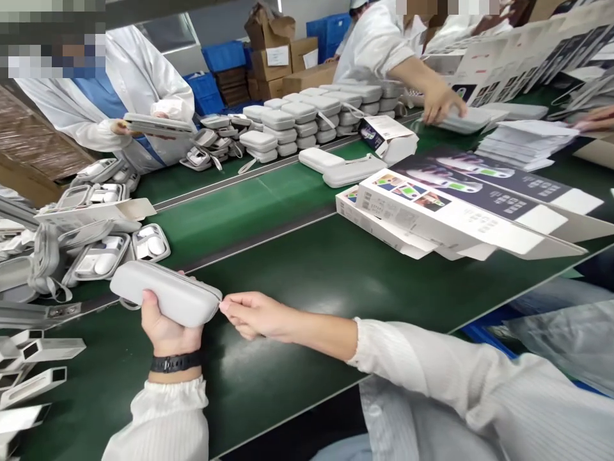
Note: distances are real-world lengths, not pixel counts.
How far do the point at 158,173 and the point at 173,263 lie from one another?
25.66 inches

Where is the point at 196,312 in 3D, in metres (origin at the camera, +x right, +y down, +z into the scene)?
(-0.166, 0.163, 0.273)

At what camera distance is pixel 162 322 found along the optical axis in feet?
0.853

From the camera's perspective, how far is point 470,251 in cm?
35.6

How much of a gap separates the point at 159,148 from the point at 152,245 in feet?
1.764

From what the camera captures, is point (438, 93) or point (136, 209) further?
point (438, 93)

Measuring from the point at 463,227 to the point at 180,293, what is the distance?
399mm

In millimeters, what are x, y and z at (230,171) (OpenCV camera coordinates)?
(-309, -318, 765)

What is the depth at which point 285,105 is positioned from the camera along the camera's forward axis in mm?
745

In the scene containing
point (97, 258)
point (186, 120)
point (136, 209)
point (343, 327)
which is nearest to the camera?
point (343, 327)

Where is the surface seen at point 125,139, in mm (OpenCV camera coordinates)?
(-608, -408, 566)

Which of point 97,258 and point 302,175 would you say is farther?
point 302,175

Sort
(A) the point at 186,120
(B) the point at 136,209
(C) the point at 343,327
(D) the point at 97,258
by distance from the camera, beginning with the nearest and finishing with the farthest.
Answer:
(C) the point at 343,327, (D) the point at 97,258, (B) the point at 136,209, (A) the point at 186,120

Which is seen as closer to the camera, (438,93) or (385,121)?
(438,93)

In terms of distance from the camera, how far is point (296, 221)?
535mm

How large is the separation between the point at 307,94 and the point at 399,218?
2.629 ft

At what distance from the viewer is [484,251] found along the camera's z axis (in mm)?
358

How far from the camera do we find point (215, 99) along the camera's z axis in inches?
96.05

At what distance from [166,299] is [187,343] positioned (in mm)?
96

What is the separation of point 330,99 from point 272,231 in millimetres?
630

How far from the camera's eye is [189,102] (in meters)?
0.644

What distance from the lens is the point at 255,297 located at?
11.87 inches

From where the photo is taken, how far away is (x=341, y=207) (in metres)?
0.482
